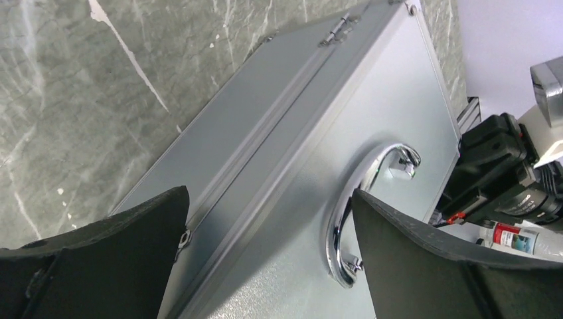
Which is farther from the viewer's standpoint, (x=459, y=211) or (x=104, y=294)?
(x=459, y=211)

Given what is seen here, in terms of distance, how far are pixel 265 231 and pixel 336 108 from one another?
0.229 ft

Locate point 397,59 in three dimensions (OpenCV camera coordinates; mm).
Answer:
(71, -62, 174)

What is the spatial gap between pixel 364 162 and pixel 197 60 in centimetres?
18.5

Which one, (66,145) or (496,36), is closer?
(66,145)

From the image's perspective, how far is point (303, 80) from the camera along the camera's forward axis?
0.569 ft

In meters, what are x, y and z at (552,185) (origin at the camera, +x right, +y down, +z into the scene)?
(0.240, 0.021, 0.250)

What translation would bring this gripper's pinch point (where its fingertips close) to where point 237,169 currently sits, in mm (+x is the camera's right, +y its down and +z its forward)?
(-17, -13, 2)

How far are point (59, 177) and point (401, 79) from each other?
0.251m

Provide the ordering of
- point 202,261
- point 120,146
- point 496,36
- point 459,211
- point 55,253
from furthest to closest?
point 496,36, point 459,211, point 120,146, point 202,261, point 55,253

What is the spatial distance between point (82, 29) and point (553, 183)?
1.329 feet

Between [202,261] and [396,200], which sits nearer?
[202,261]

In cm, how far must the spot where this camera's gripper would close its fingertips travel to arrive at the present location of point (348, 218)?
4.5

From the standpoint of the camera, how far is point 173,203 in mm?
130

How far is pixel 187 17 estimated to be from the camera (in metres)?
0.251

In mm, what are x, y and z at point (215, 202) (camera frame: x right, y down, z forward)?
(-33, 20, 143)

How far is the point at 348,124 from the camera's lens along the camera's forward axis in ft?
0.499

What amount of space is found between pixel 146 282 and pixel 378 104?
146 mm

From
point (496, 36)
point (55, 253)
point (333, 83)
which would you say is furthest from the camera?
point (496, 36)

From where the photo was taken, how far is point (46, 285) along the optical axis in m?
0.060

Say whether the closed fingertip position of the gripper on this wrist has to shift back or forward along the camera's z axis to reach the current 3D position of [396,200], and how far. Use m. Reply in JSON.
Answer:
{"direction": "forward", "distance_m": 0.047}

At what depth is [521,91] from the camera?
621 mm

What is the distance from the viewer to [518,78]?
2.003 feet

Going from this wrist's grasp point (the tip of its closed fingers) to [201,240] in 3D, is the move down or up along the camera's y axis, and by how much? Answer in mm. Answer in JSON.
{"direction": "down", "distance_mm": 19}

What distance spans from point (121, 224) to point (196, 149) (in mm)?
120

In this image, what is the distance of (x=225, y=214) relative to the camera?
0.132m

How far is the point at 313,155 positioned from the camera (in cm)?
13.9
